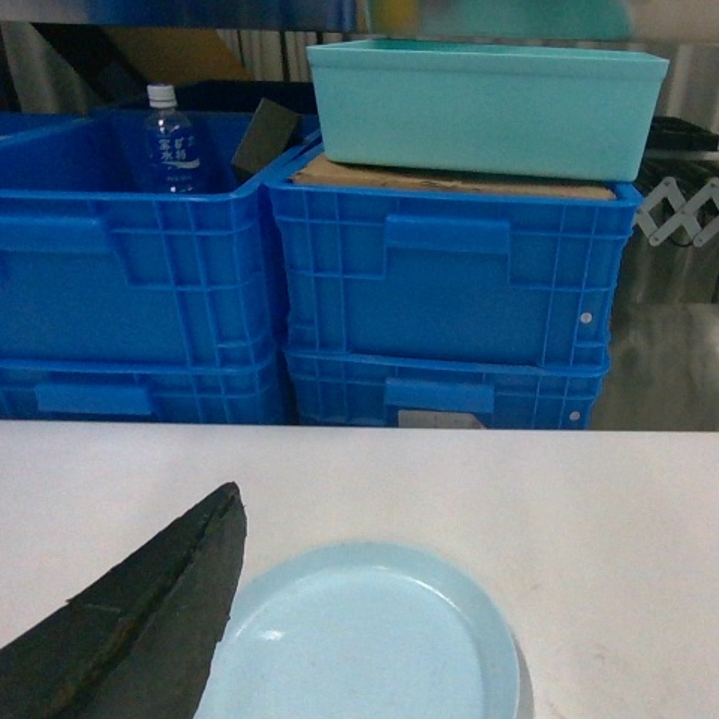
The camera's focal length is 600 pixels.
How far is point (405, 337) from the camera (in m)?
0.555
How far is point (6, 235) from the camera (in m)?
0.457
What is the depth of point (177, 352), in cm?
52.8
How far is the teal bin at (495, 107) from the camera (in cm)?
53.0
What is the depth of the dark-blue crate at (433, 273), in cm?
52.4
